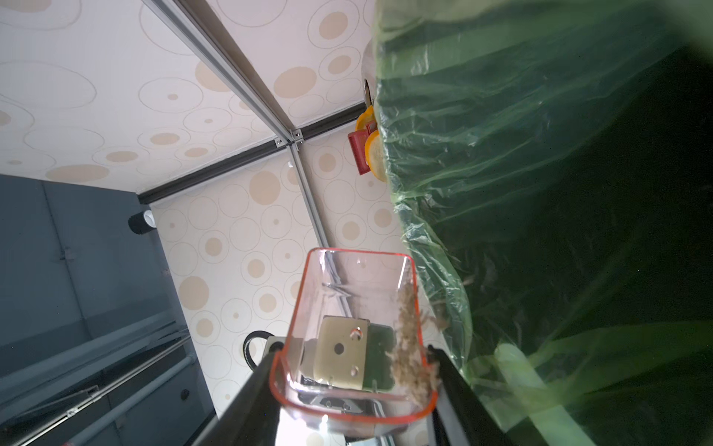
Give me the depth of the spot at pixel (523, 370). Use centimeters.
14.3 cm
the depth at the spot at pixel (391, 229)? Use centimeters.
81.1 cm
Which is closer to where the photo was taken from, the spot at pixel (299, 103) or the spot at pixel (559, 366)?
the spot at pixel (559, 366)
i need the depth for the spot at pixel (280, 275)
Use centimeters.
82.1 cm
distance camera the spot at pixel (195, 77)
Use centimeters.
46.0 cm
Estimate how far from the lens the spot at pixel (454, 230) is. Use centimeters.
18.5 cm
